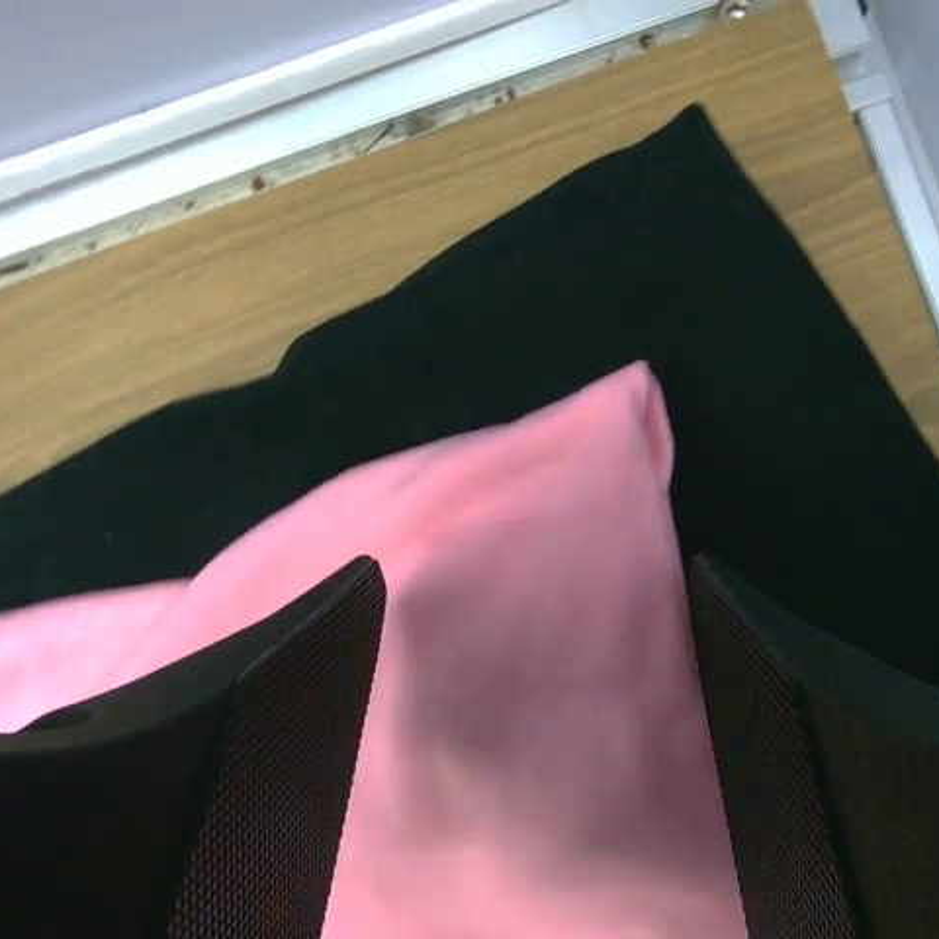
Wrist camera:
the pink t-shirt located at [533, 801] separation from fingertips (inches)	1.7
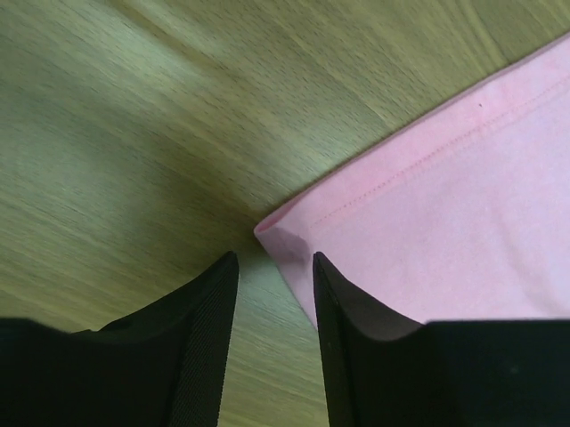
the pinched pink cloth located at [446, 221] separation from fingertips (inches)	3.6
